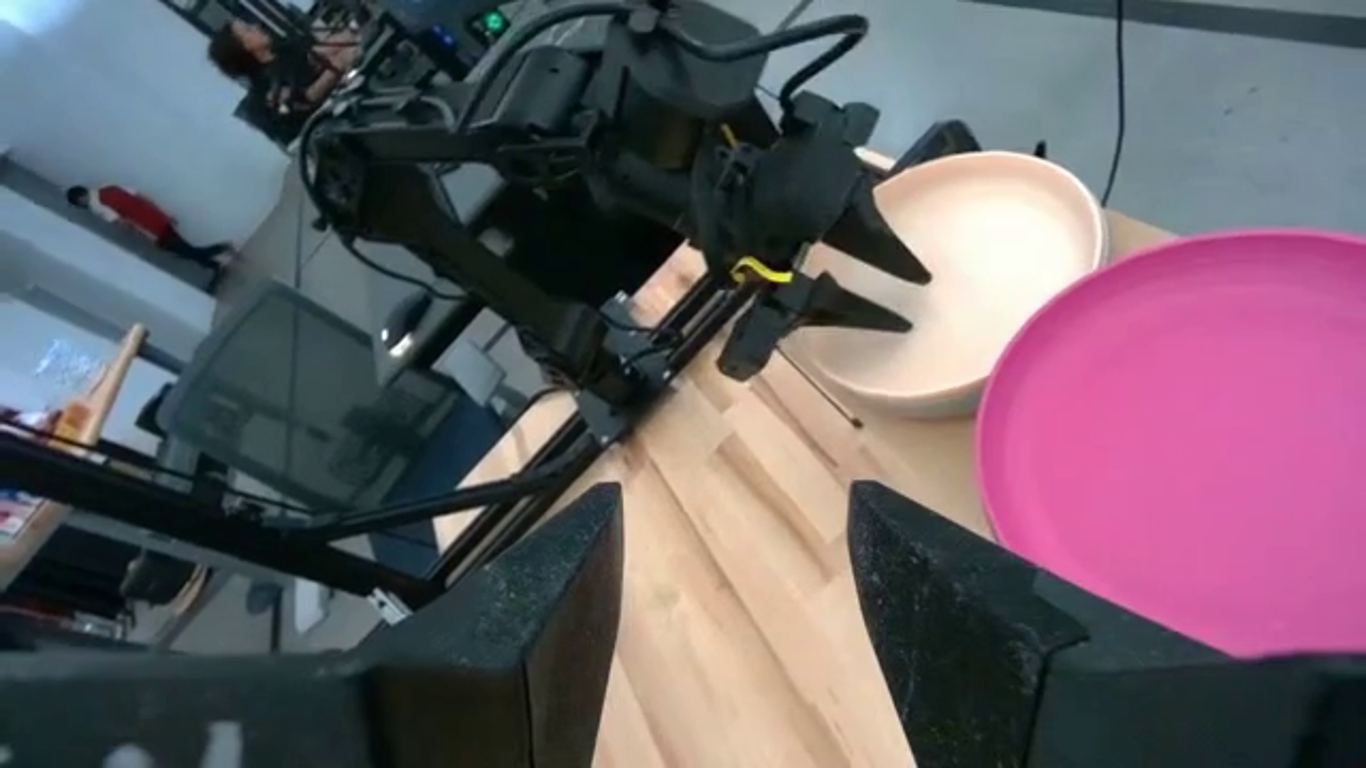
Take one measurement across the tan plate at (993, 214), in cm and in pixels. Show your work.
Actual size ≈ 20.0 cm
Opposite edges: (838, 391), (1042, 161)
Size in pixels = √((1042 - 838)² + (391 - 161)²) = 307 px
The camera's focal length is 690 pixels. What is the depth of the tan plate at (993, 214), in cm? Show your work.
Depth = focal length · actual size / size in pixels = 690 · 20.0 / 307 = 45.0 cm
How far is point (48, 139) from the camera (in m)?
4.113
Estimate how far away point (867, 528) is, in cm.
9.7
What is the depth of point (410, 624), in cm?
6.3
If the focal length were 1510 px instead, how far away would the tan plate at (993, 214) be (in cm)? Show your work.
Depth = focal length · actual size / size in pixels = 1510 · 20.0 / 307 = 98.4 cm
